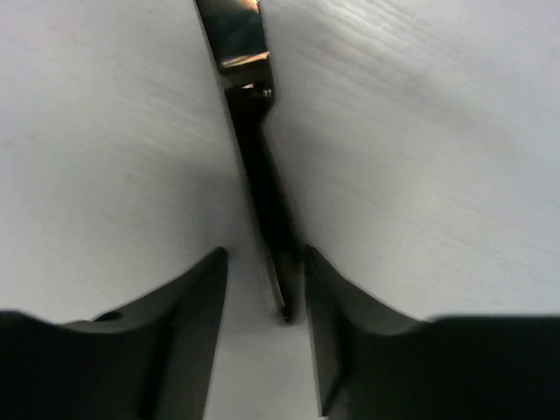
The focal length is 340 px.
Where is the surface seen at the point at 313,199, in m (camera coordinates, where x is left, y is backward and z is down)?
(-0.014, -0.141, -0.006)

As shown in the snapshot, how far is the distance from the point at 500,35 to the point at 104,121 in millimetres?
142

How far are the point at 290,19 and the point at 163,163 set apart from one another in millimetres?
69

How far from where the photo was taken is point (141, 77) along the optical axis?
0.389ft

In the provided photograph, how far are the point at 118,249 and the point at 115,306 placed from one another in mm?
34

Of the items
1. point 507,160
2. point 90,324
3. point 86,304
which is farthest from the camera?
point 86,304

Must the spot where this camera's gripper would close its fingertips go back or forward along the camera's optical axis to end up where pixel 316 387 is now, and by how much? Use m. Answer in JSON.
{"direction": "back", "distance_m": 0.055}

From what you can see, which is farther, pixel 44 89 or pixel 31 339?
pixel 44 89

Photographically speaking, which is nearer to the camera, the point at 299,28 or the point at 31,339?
the point at 31,339

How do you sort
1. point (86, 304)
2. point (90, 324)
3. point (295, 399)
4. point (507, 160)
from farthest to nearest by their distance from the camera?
1. point (295, 399)
2. point (86, 304)
3. point (507, 160)
4. point (90, 324)

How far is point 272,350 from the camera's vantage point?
0.181 meters

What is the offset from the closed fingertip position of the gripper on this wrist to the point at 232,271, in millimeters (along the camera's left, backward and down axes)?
(16, -8, 9)

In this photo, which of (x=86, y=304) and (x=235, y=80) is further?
(x=86, y=304)

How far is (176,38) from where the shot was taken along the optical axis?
114 mm

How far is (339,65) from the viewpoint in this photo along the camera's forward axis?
0.118 meters

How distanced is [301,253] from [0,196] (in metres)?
0.128

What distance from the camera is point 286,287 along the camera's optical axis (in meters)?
0.162

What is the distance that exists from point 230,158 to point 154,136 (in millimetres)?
29

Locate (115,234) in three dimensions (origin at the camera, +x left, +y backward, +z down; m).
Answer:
(0.071, -0.148, 0.009)

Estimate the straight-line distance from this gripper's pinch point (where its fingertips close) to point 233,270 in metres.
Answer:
0.019

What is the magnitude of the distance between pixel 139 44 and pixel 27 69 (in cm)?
4.1

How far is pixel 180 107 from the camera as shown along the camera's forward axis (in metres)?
0.123

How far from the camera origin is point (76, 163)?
0.133m

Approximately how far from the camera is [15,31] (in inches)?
4.41

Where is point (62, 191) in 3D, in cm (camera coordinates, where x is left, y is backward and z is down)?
(8.9, -13.8, -1.0)

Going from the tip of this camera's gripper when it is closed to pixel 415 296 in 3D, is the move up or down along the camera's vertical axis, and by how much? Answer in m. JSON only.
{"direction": "down", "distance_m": 0.022}

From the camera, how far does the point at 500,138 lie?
130 millimetres
